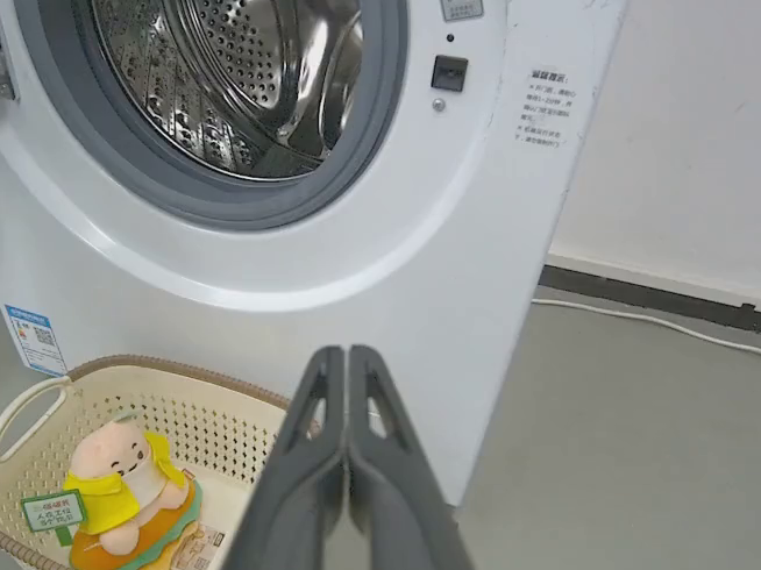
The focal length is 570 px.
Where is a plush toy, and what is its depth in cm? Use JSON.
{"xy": [141, 496], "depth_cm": 54.1}
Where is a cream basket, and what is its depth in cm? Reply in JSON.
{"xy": [219, 418], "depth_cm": 63.5}
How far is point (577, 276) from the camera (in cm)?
99.5
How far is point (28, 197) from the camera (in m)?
0.58
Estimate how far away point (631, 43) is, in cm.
77.2
